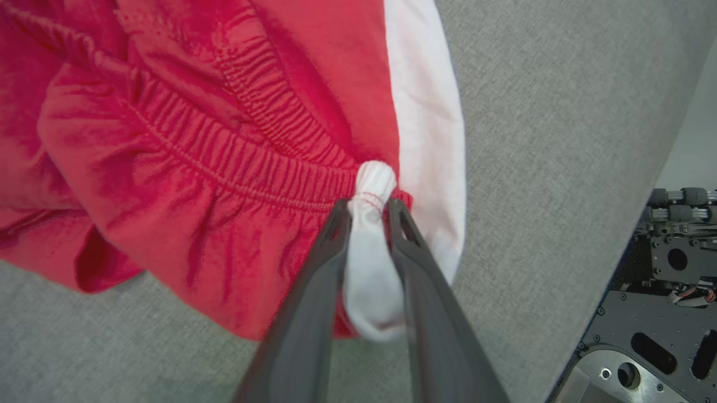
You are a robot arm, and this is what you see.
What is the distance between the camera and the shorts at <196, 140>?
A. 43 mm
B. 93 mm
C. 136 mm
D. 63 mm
B.
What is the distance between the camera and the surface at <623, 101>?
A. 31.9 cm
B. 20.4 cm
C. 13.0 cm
C.
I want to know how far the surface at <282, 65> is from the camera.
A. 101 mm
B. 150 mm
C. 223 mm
A.
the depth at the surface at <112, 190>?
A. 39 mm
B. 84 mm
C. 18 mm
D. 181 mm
B.
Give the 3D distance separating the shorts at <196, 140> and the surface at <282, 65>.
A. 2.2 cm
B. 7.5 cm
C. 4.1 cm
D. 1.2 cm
C.
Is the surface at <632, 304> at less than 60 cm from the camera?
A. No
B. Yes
B.
